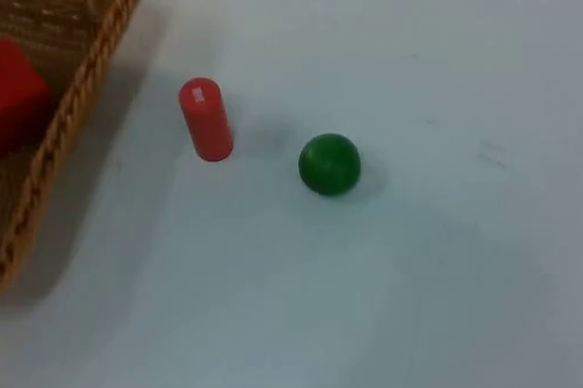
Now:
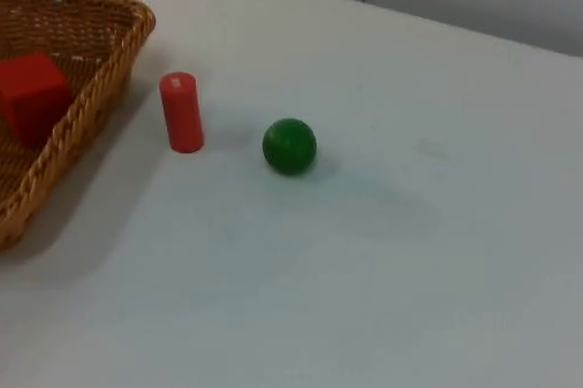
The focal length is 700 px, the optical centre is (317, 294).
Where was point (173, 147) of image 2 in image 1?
[199, 153]
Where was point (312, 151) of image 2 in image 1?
[356, 171]
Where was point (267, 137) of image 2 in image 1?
[305, 156]
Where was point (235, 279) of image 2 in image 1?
[271, 338]
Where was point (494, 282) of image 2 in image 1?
[556, 347]
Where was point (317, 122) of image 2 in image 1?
[362, 111]
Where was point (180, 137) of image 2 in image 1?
[204, 147]
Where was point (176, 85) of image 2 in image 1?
[199, 99]
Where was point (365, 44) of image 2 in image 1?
out of view
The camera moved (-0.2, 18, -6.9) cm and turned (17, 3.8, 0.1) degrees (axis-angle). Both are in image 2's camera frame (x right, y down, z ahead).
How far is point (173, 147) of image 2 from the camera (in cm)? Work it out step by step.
Same point in image 1: (199, 153)
Lens distortion: small
With the camera's turn undone = (199, 153) rotated by (-17, -3.8, -0.1) degrees = (152, 363)
Parallax in y = 363 - 147 = 216 px
Pixels from centre = 363 - 294 = 69 px
Depth = (focal length * move down - pixels from centre * move ahead) / parallax = (700 * 18 - 69 * (-6.9)) / 216 = (12600 - (-476.1)) / 216 = 13076.1 / 216 = 60.5 cm
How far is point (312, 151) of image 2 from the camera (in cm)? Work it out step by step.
Same point in image 1: (356, 171)
Lens distortion: small
With the camera's turn undone = (356, 171) rotated by (-17, -3.8, -0.1) degrees = (309, 380)
Parallax in y = 380 - 151 = 229 px
Pixels from centre = 380 - 294 = 86 px
Depth = (focal length * move down - pixels from centre * move ahead) / parallax = (700 * 18 - 86 * (-6.9)) / 229 = (12600 - (-593.4)) / 229 = 13193.4 / 229 = 57.6 cm
